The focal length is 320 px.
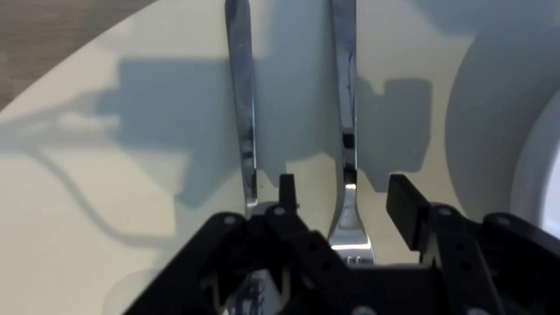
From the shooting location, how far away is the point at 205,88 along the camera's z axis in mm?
181

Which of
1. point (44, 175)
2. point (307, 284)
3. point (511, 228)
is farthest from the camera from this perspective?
point (44, 175)

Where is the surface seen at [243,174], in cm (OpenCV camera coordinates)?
(-2.3, 0.9, 18.5)

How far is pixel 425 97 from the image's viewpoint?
17.6 cm

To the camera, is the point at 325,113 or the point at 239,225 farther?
the point at 325,113

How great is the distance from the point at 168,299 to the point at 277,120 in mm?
118

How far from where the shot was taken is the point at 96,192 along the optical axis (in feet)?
0.633

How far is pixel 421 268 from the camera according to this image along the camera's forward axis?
96mm

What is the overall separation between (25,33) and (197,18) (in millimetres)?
1019

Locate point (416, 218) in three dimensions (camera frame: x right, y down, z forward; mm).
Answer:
(55, 25, 132)

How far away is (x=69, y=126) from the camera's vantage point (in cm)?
18.7

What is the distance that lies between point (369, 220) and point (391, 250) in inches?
0.88

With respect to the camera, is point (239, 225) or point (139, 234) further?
point (139, 234)

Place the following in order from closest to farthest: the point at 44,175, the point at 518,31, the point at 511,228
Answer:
the point at 511,228, the point at 518,31, the point at 44,175

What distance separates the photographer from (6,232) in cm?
19.9

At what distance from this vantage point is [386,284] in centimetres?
8.9

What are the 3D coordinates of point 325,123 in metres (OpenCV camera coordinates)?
(0.024, -0.020, 0.181)

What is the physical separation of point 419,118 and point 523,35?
0.066m

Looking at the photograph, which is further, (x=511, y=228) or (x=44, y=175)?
(x=44, y=175)

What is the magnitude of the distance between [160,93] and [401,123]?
0.136 metres

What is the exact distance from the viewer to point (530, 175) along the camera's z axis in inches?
5.35

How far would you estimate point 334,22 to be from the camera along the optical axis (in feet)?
0.563

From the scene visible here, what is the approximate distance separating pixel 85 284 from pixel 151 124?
112 millimetres
